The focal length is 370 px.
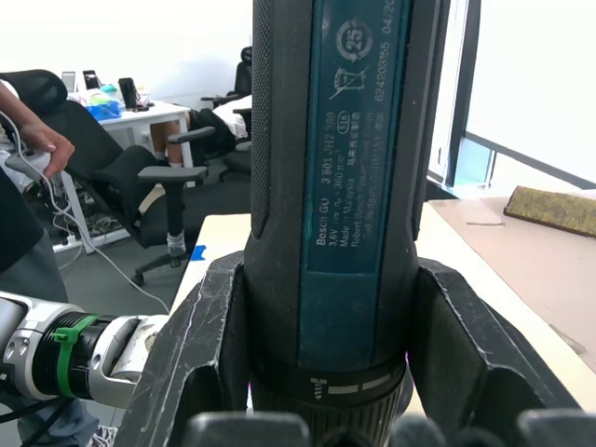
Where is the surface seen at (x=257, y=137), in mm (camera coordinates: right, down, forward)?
(-8, -15, 67)

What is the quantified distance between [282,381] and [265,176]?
0.139 ft

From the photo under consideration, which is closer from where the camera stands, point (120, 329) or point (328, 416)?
point (328, 416)

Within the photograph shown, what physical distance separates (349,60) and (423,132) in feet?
0.06

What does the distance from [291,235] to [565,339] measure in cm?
38.3

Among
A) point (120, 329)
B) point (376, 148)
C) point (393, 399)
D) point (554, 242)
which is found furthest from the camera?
point (554, 242)

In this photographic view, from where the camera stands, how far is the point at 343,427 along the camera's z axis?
2.99 inches

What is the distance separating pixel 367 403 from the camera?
76 millimetres

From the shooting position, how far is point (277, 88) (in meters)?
0.06

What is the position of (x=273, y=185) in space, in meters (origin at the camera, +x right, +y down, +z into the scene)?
(-0.005, -0.006, 0.065)

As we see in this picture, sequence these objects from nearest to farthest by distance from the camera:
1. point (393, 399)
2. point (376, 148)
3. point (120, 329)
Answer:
point (376, 148), point (393, 399), point (120, 329)

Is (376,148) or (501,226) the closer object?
(376,148)

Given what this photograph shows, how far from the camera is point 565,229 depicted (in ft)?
1.75

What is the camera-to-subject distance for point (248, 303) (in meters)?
0.08

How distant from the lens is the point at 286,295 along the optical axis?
70 mm

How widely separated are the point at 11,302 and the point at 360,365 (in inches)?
11.04

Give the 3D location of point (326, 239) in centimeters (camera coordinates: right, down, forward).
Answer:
(0.5, 0.3, 6.5)

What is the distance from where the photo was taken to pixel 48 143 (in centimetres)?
66.7

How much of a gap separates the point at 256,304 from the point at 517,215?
1.998 feet

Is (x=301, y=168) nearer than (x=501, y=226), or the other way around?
(x=301, y=168)

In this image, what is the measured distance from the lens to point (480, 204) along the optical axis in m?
0.62

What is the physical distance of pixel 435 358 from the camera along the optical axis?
0.07m

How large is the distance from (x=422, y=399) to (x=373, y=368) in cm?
1.3
